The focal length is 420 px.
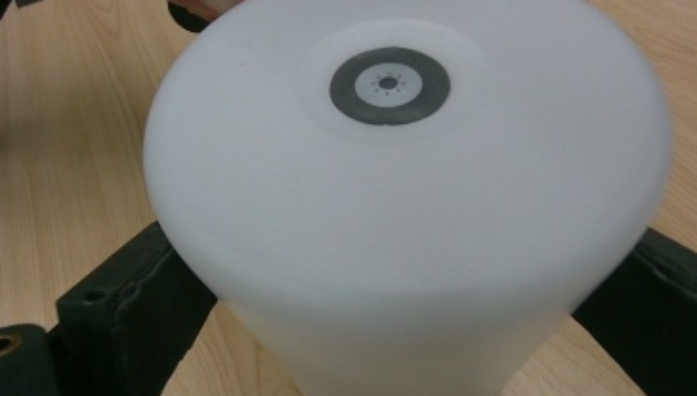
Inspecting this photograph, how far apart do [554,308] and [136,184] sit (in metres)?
0.223

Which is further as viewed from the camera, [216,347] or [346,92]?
[216,347]

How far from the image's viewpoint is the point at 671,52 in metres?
0.236

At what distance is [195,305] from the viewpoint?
8.1 cm

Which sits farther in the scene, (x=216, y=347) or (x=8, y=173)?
(x=8, y=173)

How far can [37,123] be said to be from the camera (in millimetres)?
266

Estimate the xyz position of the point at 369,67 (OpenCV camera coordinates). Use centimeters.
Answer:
(0.3, -2.1, 6.7)

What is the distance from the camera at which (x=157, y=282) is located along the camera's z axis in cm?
6.9

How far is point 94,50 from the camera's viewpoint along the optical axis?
0.306 m

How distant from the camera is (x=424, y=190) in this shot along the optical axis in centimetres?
5.4

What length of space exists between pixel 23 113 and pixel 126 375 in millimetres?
289

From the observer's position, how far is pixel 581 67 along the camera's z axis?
65mm

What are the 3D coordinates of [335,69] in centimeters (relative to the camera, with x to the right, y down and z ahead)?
(-0.2, -2.1, 6.8)

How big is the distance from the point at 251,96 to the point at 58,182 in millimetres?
222

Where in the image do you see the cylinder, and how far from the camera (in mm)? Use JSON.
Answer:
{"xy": [409, 201], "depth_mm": 53}

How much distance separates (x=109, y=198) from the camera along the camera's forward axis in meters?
0.221
